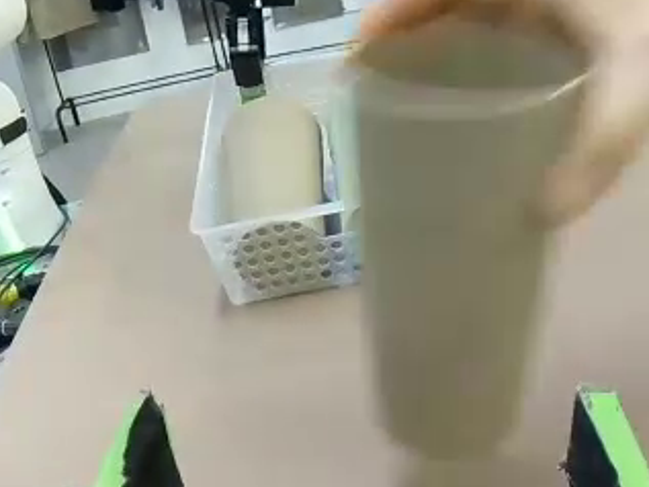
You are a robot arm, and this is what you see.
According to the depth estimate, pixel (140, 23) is 404.3 centimeters from the camera.
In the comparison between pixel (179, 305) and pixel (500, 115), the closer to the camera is pixel (500, 115).
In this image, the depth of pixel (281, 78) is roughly 107.8 centimeters.
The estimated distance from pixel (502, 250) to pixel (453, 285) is 2.2 centimeters.
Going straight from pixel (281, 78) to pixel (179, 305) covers 60.2 centimeters.
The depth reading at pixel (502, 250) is 25.4 centimeters.
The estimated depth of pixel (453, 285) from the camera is 26.2 centimeters.
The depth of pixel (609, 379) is 39.0 centimeters.
